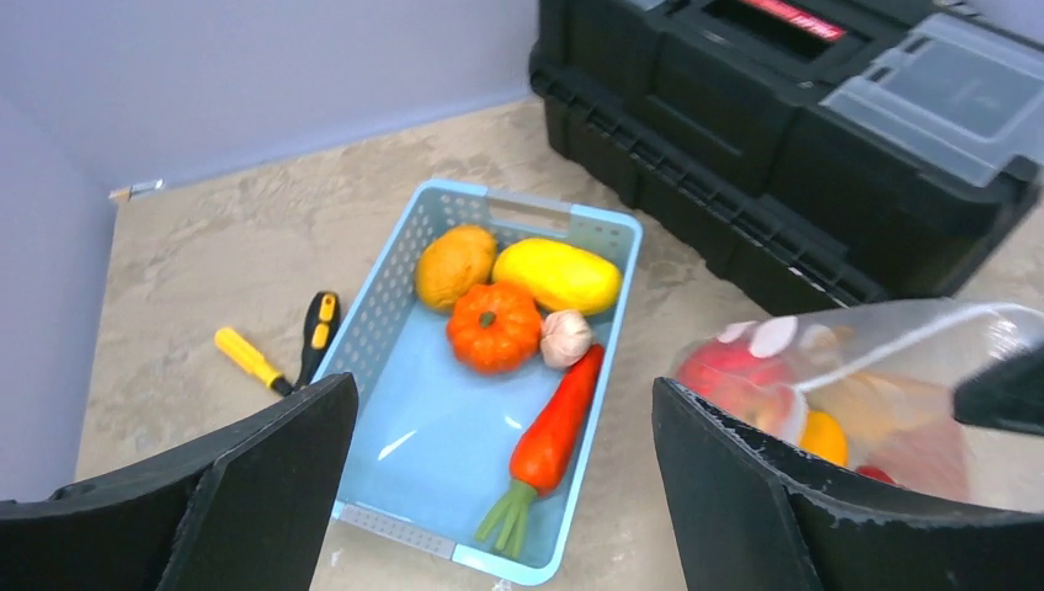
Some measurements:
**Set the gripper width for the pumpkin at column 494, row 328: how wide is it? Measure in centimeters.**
8

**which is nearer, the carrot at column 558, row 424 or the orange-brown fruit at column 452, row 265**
carrot

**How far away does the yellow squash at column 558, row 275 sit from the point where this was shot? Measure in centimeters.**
47

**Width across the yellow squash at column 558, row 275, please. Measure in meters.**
0.06

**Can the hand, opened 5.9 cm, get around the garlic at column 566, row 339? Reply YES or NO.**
YES

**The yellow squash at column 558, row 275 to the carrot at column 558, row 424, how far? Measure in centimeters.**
13

